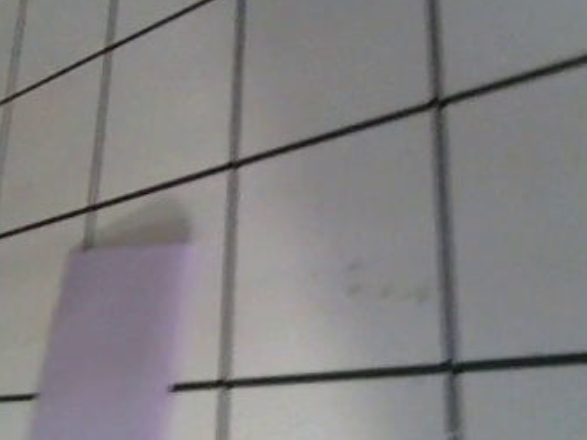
As far as I can tell, the paper located at (x=117, y=366) is 33 centimeters from the camera.
Relative to the camera, the spot at (x=411, y=303) sits at a depth of 25 centimeters.
From the viewpoint of this photo, the spot at (x=154, y=423) is 30 centimeters away.
The spot at (x=407, y=193) and the spot at (x=89, y=209) differ in depth, and the closer of them is the spot at (x=407, y=193).
The distance from the camera to the spot at (x=455, y=437) is 23 centimeters.
Going straight from the paper located at (x=117, y=366) to the spot at (x=89, y=209) covers 10 centimeters.
Comparing how far the spot at (x=554, y=212) and the spot at (x=269, y=331) are from the camera, the farther is the spot at (x=269, y=331).
